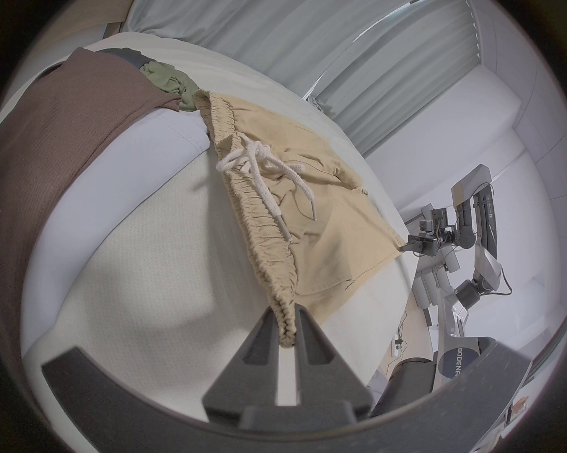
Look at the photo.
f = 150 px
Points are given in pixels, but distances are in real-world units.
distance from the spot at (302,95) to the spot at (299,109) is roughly 0.704 meters
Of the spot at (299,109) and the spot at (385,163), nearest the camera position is the spot at (299,109).
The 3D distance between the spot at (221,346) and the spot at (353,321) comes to 0.166 meters.
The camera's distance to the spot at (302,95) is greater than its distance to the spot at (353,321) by 0.873 meters.
